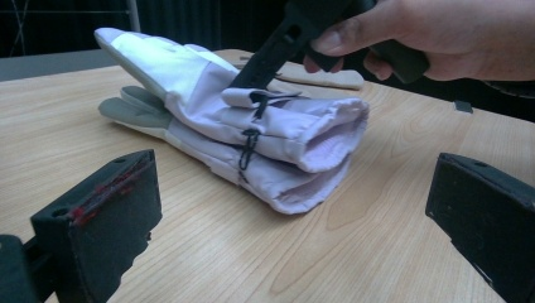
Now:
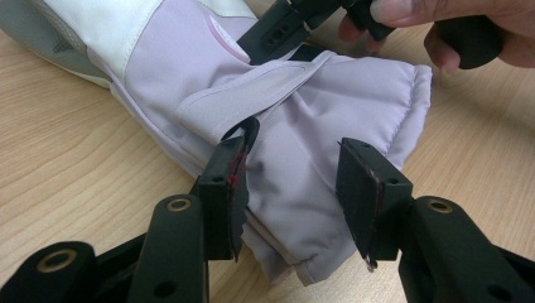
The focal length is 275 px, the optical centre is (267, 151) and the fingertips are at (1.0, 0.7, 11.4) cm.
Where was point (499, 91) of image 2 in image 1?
[453, 135]
